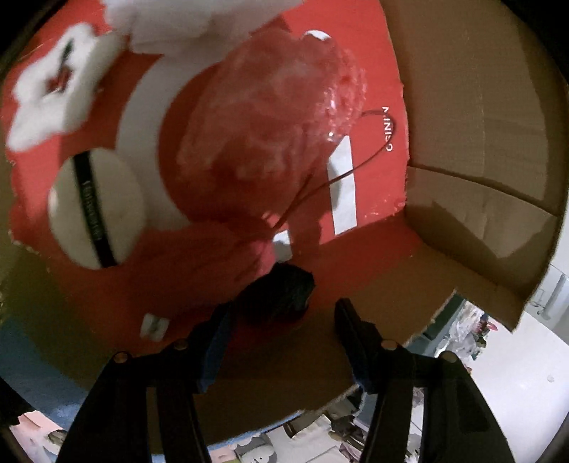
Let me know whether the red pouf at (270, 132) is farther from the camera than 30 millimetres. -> Yes.
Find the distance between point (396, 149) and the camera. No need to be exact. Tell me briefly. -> Approximately 137 millimetres.
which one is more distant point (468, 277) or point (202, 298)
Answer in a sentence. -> The farther one is point (468, 277).
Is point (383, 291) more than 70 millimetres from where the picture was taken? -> Yes.
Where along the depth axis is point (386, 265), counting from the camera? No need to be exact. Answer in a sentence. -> The depth is 148 millimetres.
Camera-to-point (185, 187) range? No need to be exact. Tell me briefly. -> Close to 85 millimetres.
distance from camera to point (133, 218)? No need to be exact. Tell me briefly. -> Depth: 72 millimetres.
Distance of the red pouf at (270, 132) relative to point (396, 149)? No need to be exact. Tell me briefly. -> About 124 millimetres.
